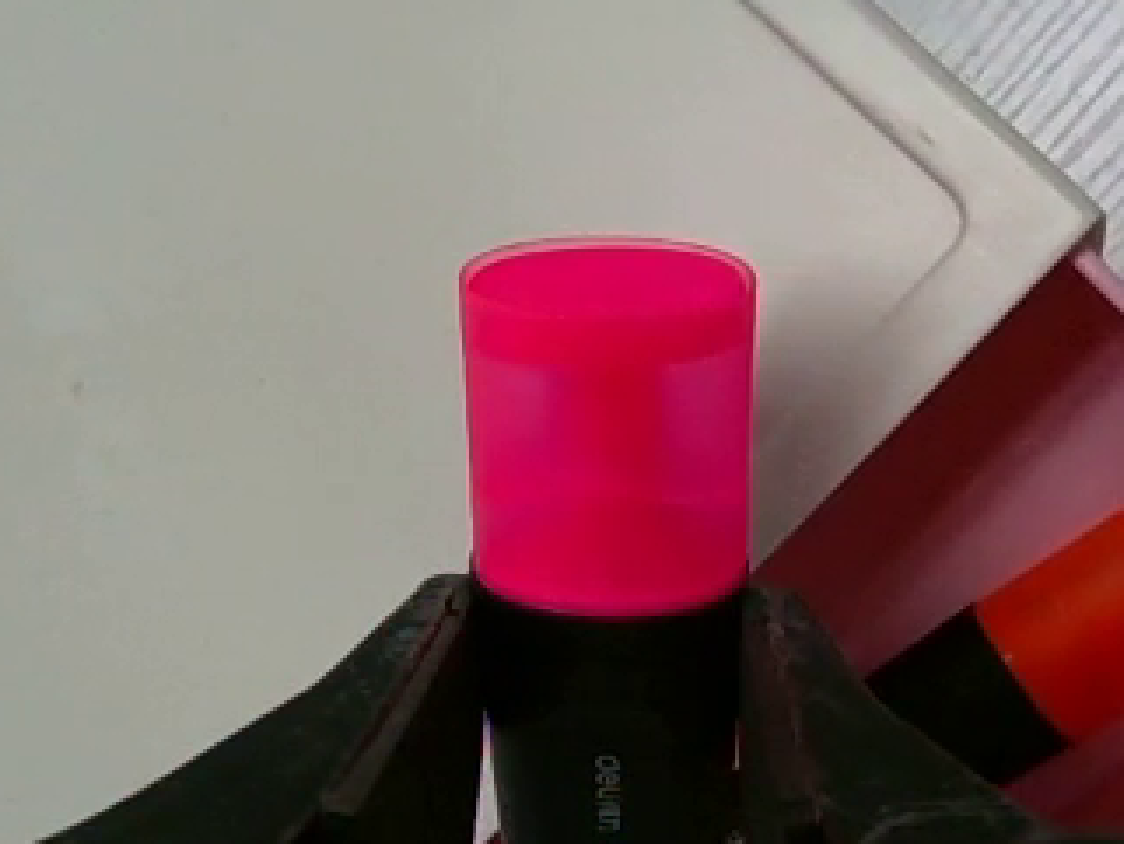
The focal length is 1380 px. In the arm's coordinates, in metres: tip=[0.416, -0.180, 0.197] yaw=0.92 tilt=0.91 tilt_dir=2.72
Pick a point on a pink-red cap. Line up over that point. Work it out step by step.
Pink-red cap: at (604, 414)
Spot straight below the gripper: (614, 616)
Error right in the picture ≈ 0.008 m
Error up in the picture ≈ 0.021 m
Picture right, in the arm's axes = (cos(yaw), sin(yaw)) = (cos(0.92), sin(0.92)) = (0.606, 0.796)
Picture up, in the arm's axes = (-sin(yaw), cos(yaw)) = (-0.796, 0.606)
Move = error right × picture right + error up × picture up = 0.008 × (0.606, 0.796) + 0.021 × (-0.796, 0.606) = (-0.012, 0.019) m
Goal = tip + move = (0.416, -0.180) + (-0.012, 0.019) = (0.404, -0.161) m
Distance to move = √((-0.012)² + 0.019²) = 0.022 m
Lined up already (within 0.02 m)? 0.022 ≥ 0.02, so no
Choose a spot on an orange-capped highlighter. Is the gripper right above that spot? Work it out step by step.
Orange-capped highlighter: at (1083, 625)
Spot straight below the gripper: (614, 616)
Error right in the picture ≈ 0.049 m
Error up in the picture ≈ -0.009 m
Picture right, in the arm's axes = (cos(yaw), sin(yaw)) = (cos(0.92), sin(0.92)) = (0.606, 0.796)
Picture up, in the arm's axes = (-sin(yaw), cos(yaw)) = (-0.796, 0.606)
Move = error right × picture right + error up × picture up = 0.049 × (0.606, 0.796) + (-0.009) × (-0.796, 0.606) = (0.037, 0.034) m
Goal = tip + move = (0.416, -0.180) + (0.037, 0.034) = (0.453, -0.146) m
Distance to move = √(0.037² + 0.034²) = 0.050 m
Lined up (within 0.02 m)? 0.050 ≥ 0.02, so no
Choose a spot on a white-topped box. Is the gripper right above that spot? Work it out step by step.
White-topped box: at (201, 239)
Spot straight below the gripper: (614, 616)
Error right in the picture ≈ -0.069 m
Error up in the picture ≈ 0.048 m
Picture right, in the arm's axes = (cos(yaw), sin(yaw)) = (cos(0.92), sin(0.92)) = (0.606, 0.796)
Picture up, in the arm's axes = (-sin(yaw), cos(yaw)) = (-0.796, 0.606)
Move = error right × picture right + error up × picture up = -0.069 × (0.606, 0.796) + 0.048 × (-0.796, 0.606) = (-0.080, -0.026) m
Goal = tip + move = (0.416, -0.180) + (-0.080, -0.026) = (0.336, -0.206) m
Distance to move = √((-0.080)² + (-0.026)²) = 0.084 m
Lined up (within 0.02 m)? 0.084 ≥ 0.02, so no
